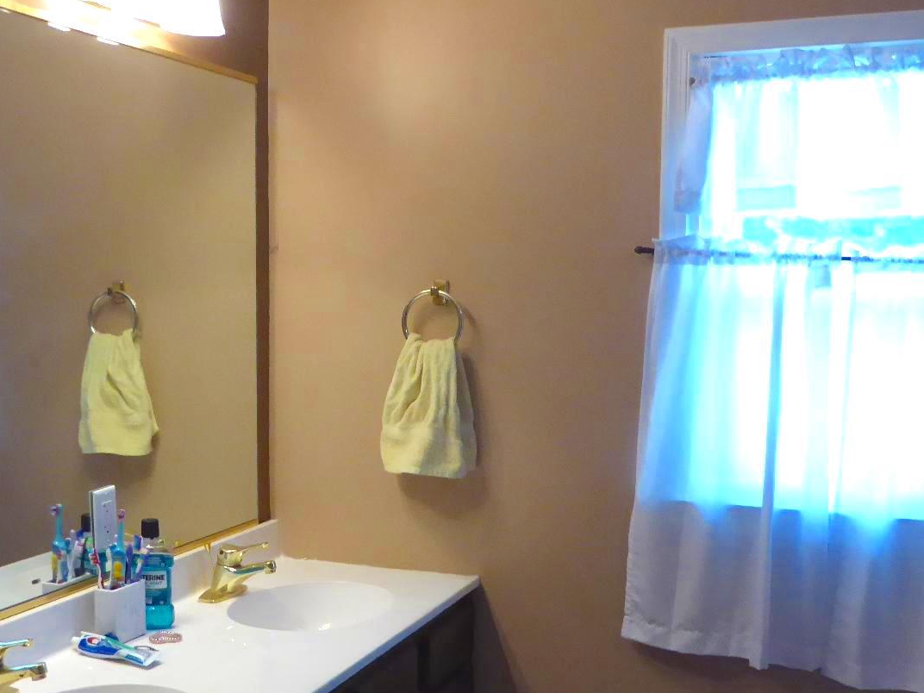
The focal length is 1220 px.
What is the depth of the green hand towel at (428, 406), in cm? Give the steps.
Opposite edges: (428, 338), (428, 477)
True size ≈ 32.8 cm
Size in the image = 477 - 338 = 139 px
Depth = focal length · true size / size in the image = 1220 · 32.8 / 139 = 287.9 cm
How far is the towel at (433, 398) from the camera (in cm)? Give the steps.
Opposite edges: (431, 338), (431, 478)
True size ≈ 33.0 cm
Size in the image = 478 - 338 = 140 px
Depth = focal length · true size / size in the image = 1220 · 33.0 / 140 = 287.6 cm
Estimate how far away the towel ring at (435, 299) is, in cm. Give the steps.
Opposite edges: (401, 315), (465, 315)
True size ≈ 15.2 cm
Size in the image = 465 - 401 = 64 px
Depth = focal length · true size / size in the image = 1220 · 15.2 / 64 = 289.8 cm
